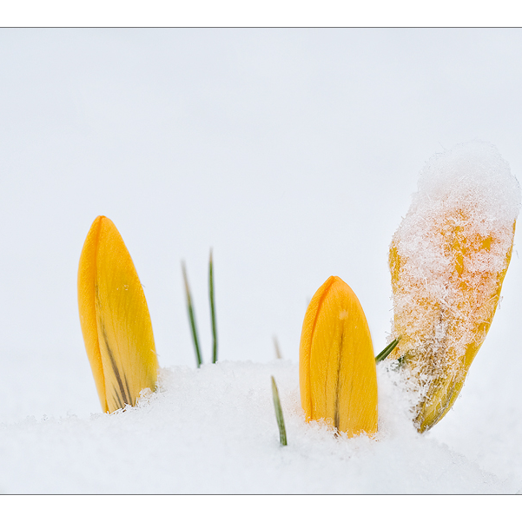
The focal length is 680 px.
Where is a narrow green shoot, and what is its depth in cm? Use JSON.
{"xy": [213, 309], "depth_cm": 13.8}
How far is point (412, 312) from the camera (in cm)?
11.9
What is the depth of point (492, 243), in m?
0.114
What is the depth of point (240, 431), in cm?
11.1
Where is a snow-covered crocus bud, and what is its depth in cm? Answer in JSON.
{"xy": [451, 270], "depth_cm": 11.5}
